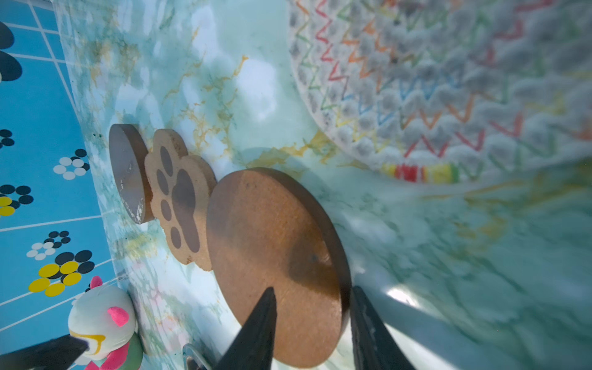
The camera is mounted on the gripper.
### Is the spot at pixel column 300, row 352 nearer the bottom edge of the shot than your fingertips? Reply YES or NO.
YES.

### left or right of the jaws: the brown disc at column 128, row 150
Left.

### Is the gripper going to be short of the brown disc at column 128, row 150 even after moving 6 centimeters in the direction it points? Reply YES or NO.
YES.

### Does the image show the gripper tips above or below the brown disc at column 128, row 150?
Below.

